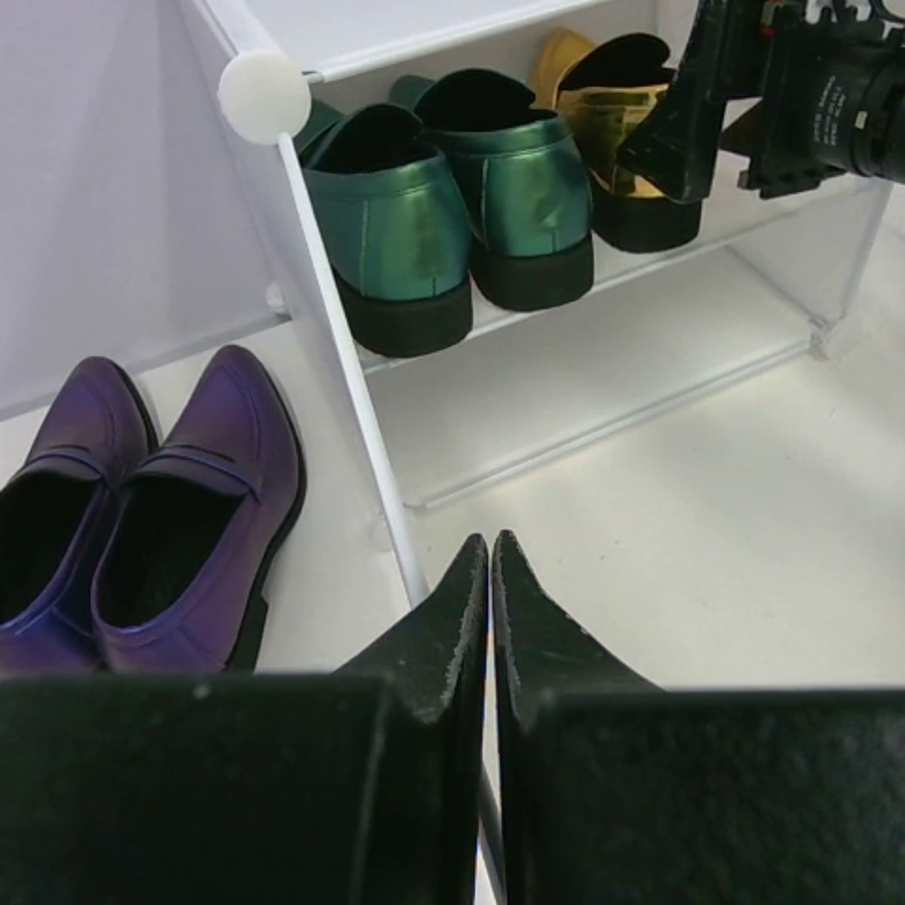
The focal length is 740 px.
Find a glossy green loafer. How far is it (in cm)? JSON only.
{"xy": [510, 149], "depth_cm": 41.1}
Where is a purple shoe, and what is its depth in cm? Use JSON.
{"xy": [212, 504], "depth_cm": 48.7}
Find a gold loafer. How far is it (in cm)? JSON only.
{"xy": [606, 85], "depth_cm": 47.9}
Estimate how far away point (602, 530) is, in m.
0.54
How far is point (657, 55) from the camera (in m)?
0.47
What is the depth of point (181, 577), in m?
0.46
